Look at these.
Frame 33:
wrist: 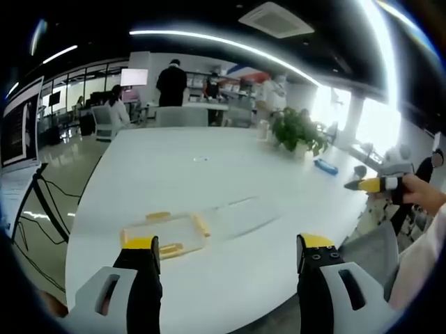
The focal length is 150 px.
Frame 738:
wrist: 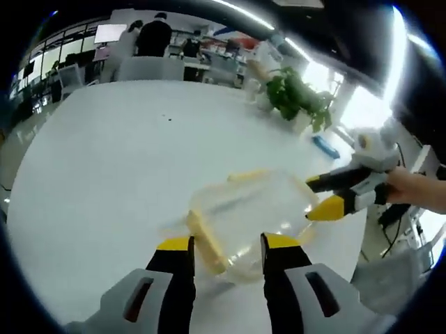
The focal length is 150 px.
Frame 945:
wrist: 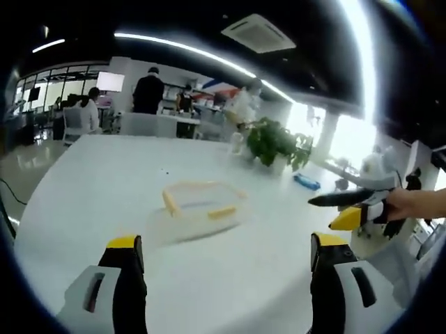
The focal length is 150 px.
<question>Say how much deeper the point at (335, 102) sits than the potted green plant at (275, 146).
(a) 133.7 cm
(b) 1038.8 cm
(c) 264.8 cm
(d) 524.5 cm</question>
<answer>c</answer>
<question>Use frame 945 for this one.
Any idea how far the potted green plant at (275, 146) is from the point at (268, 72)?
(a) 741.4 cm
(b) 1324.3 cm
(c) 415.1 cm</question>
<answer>c</answer>
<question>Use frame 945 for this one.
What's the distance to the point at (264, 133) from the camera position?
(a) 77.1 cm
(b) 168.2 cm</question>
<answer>a</answer>
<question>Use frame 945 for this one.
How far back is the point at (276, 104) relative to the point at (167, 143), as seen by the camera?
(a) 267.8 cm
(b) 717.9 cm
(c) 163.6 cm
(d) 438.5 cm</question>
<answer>d</answer>
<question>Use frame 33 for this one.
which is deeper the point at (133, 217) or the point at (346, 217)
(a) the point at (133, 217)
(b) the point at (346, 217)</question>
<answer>b</answer>
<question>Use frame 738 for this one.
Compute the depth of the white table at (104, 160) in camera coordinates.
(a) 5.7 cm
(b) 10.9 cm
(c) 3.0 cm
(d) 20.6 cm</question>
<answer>d</answer>
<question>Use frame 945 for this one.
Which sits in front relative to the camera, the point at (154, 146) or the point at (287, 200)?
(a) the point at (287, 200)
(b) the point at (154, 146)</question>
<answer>a</answer>
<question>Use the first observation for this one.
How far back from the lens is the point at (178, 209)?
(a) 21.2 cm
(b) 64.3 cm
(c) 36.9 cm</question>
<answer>c</answer>
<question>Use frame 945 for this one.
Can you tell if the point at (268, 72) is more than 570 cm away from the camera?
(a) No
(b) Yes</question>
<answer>a</answer>
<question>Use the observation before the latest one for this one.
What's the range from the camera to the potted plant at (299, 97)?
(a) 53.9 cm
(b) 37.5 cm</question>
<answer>a</answer>
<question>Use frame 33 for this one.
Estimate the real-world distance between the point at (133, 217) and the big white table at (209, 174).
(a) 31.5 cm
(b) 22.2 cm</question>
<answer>a</answer>
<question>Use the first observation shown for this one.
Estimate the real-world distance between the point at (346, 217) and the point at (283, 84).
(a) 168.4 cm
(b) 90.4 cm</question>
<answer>a</answer>
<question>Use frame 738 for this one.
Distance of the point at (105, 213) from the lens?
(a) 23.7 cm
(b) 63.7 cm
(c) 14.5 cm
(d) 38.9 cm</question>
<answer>c</answer>
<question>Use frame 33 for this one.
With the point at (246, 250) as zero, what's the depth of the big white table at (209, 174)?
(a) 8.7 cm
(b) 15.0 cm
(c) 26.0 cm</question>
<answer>c</answer>
